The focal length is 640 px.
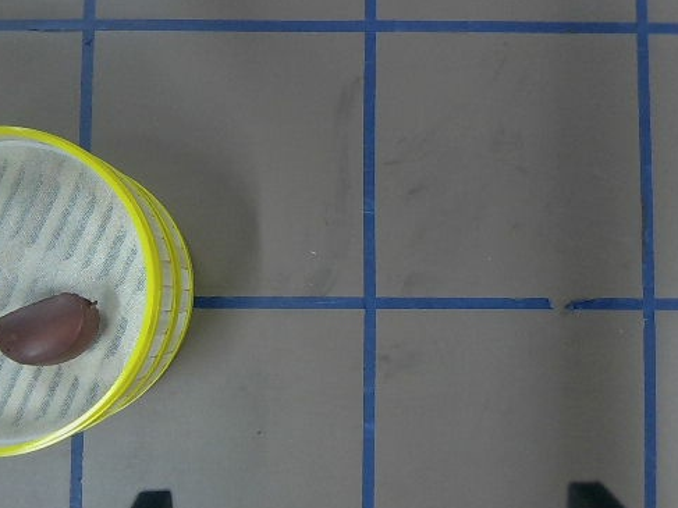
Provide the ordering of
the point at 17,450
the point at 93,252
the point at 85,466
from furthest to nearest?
the point at 85,466, the point at 93,252, the point at 17,450

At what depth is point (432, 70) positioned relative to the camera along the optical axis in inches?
21.70

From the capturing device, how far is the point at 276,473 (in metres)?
0.53

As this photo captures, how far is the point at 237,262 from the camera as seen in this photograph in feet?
1.77

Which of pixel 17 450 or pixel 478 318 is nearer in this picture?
pixel 17 450

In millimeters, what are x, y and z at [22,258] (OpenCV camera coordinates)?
(-225, 3, 452)

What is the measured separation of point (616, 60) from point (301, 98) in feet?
0.89

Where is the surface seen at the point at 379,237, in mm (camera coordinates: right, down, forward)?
(34, -14, 544)

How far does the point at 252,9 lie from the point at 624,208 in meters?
0.36

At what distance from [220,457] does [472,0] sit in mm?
442

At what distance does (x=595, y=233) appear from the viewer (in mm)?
549

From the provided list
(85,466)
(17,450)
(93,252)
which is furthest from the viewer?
(85,466)

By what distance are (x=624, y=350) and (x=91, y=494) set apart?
1.517 ft

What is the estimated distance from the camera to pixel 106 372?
45.0 centimetres

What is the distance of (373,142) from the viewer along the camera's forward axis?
1.795 ft

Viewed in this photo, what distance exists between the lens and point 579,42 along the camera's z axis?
1.823 feet

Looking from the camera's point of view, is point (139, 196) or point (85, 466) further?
point (85, 466)

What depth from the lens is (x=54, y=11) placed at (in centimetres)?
54.5

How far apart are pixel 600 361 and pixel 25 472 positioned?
1.609 ft

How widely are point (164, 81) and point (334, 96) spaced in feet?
0.48

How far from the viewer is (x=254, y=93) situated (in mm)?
546

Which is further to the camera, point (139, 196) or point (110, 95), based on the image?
point (110, 95)

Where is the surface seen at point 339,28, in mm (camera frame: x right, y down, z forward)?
(0, -193, 551)
